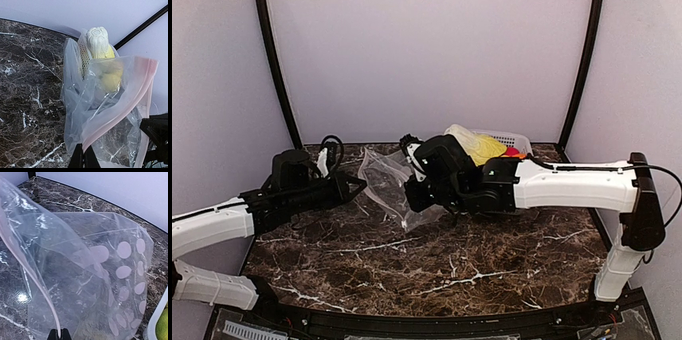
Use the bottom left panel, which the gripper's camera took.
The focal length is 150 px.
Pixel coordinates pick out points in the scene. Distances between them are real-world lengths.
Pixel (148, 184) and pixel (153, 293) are 345 mm apart.
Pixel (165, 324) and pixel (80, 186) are 569 mm apart.
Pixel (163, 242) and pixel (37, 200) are 471 mm apart.
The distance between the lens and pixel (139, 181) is 453 mm.
